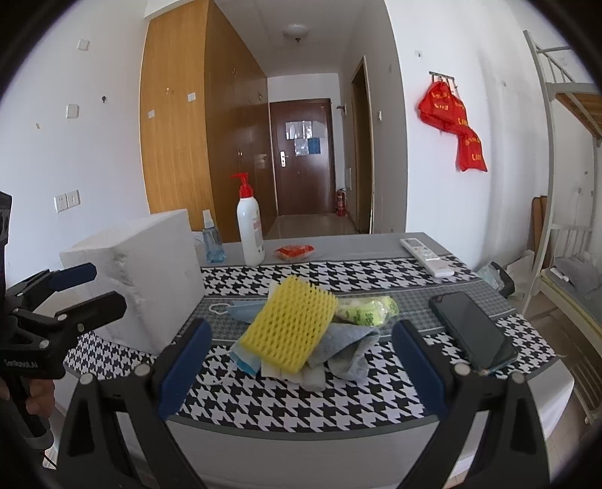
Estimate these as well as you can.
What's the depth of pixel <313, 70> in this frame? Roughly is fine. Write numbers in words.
two hundred eighty-five centimetres

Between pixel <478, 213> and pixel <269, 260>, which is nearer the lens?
pixel <269, 260>

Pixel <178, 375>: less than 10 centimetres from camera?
yes

